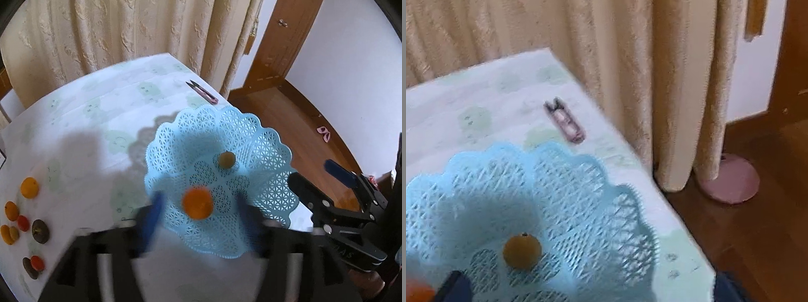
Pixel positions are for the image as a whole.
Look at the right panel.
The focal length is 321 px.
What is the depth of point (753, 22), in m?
0.900
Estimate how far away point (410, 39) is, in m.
0.538
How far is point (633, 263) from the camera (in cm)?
18.9
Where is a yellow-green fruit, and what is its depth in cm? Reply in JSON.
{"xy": [521, 251], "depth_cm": 22.2}
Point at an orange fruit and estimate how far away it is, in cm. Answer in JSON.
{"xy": [417, 295], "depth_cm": 18.7}
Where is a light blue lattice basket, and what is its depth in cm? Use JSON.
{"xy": [593, 190], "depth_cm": 23.1}
